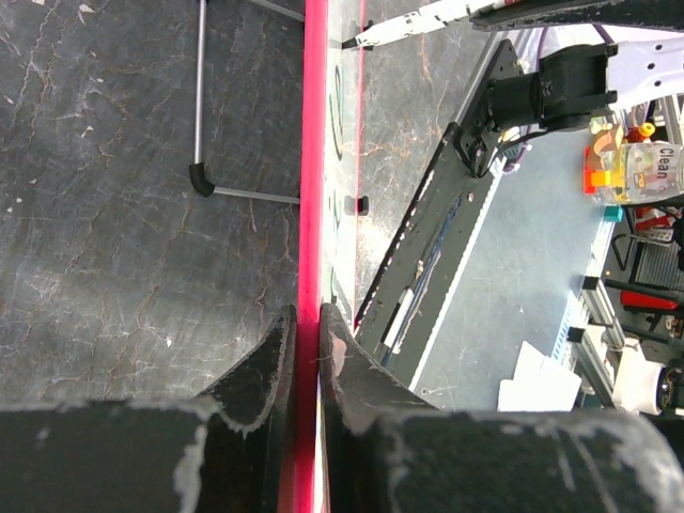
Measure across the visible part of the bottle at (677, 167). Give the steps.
Real span ≈ 9.1 cm
Endpoints: (676, 145), (679, 195)
Span in the image = √((679 - 676)² + (195 - 145)²) = 50 px
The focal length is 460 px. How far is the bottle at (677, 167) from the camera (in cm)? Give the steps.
Depth = focal length · real span / span in the image = 460 · 9.1 / 50 = 83.7 cm
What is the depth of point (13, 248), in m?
0.262
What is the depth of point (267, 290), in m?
0.385
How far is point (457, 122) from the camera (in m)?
0.562
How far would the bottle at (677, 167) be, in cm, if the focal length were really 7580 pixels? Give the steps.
Depth = focal length · real span / span in the image = 7580 · 9.1 / 50 = 1379.6 cm
